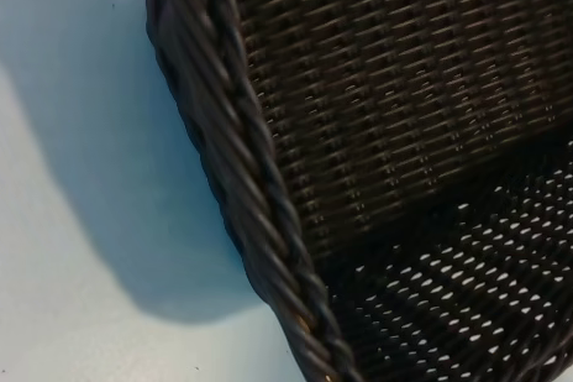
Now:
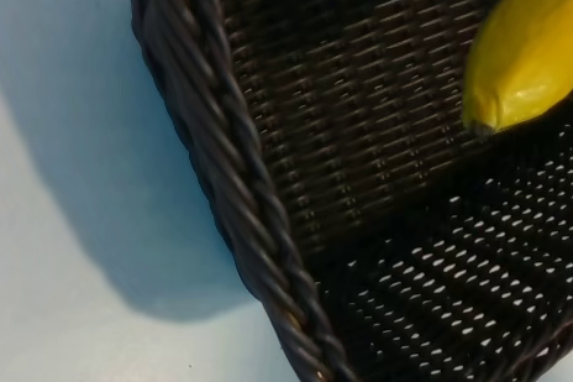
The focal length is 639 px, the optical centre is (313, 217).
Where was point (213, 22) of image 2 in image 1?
[230, 27]
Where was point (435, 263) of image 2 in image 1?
[443, 270]
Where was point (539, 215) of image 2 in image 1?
[547, 224]
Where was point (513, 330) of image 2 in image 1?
[520, 338]
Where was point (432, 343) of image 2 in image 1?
[440, 349]
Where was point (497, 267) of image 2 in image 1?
[505, 275]
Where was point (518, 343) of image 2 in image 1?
[525, 350]
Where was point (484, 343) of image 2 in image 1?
[492, 350]
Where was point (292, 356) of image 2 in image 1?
[301, 360]
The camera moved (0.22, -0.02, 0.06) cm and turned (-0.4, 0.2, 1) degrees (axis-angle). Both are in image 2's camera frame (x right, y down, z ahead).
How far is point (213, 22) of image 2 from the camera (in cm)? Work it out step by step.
In image 1: (230, 27)
Lens distortion: small
With the camera's turn undone = (230, 27) rotated by (0.4, -0.2, -1) degrees = (224, 24)
Disparity in x = 224 - 213 = 11 px
Pixels from centre = 224 - 313 = -89 px
Depth = (focal length × move right - pixels from centre × move ahead) / disparity = (639 × 0.22 - (-89) × 0.06) / 11 = (140.58 - (-5.34)) / 11 = 145.92 / 11 = 13.3 cm
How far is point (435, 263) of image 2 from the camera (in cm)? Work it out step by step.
In image 1: (443, 270)
Lens distortion: small
With the camera's turn undone = (443, 270) rotated by (0.4, -0.2, -1) degrees = (441, 263)
Disparity in x = 441 - 435 = 6 px, too small to triangulate
Depth ≈ 21.1 cm
